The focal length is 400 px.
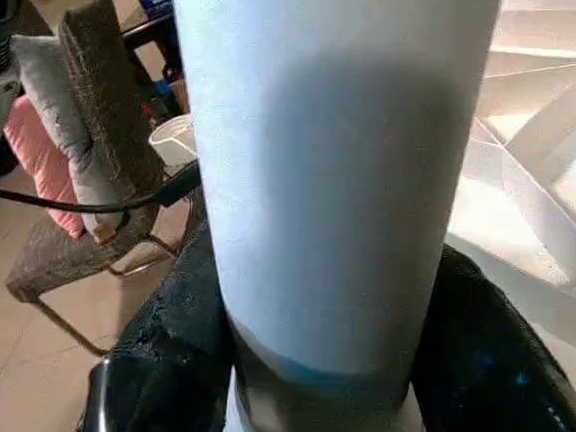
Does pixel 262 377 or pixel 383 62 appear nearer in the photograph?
pixel 383 62

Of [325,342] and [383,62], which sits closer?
[383,62]

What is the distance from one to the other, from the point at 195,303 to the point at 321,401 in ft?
0.10

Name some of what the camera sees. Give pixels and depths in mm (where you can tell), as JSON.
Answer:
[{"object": "leg", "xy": [336, 170], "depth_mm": 53}, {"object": "woven chair", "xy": [117, 101]}]

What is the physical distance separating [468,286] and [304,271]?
0.04 m

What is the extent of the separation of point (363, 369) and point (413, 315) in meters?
0.01

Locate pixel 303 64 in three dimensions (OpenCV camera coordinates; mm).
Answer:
(2, -18, 47)

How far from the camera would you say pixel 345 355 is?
0.07m

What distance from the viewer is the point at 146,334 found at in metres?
0.07

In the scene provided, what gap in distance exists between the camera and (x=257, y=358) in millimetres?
75

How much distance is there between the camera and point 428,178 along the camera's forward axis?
0.186ft

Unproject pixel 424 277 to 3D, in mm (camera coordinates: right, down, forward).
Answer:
(23, 10, 67)

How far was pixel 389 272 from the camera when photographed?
62mm

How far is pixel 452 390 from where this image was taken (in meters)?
0.07

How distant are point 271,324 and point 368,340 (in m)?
0.02

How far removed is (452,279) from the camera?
78mm

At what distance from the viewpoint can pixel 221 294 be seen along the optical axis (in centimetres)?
7.6

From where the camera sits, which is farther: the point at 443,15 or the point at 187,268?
the point at 187,268
